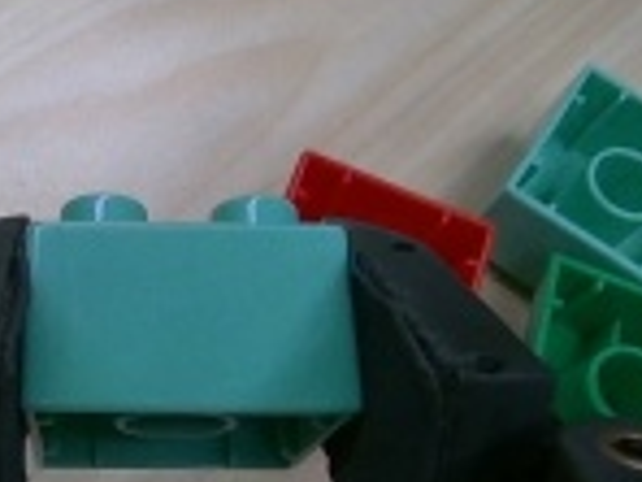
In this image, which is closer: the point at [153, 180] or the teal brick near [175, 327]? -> The teal brick near [175, 327]
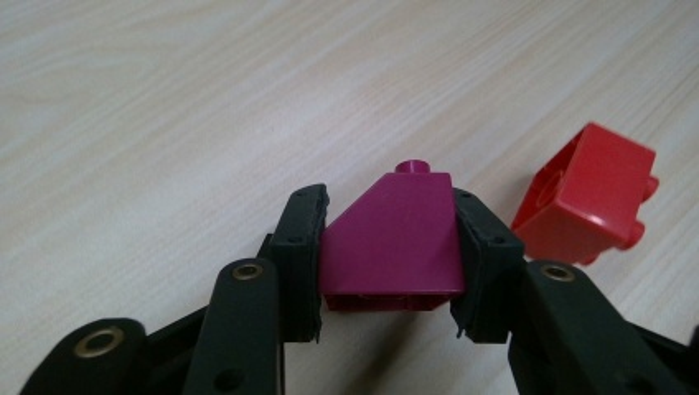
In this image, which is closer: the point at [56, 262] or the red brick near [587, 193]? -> The red brick near [587, 193]
